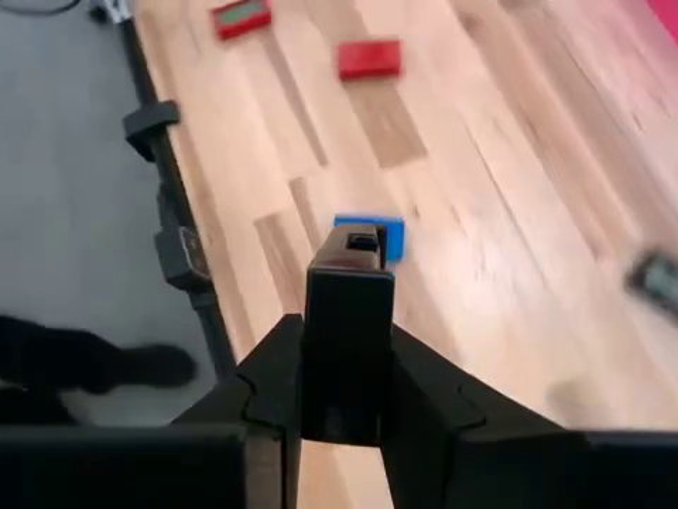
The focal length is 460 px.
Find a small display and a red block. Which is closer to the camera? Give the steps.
Small display: pixel (663, 282), depth ≈ 36.2 cm
Red block: pixel (367, 57), depth ≈ 45.1 cm
Comparison: 36.2 < 45.1
Closer: small display
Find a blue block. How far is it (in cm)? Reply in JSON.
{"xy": [393, 226], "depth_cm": 40.3}
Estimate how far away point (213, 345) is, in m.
0.414
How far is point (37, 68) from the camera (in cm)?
60.9
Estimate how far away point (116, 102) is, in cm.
57.0
